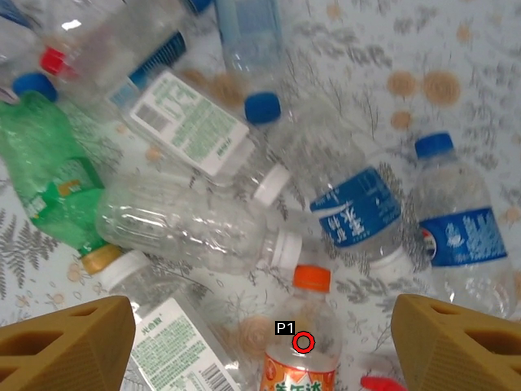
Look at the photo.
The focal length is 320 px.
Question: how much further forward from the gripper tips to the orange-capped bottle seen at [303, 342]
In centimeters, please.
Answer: 10.8 centimetres more.

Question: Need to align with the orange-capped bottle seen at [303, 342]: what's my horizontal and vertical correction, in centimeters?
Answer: Move 3.3 centimetres to the right and 14.7 centimetres down.

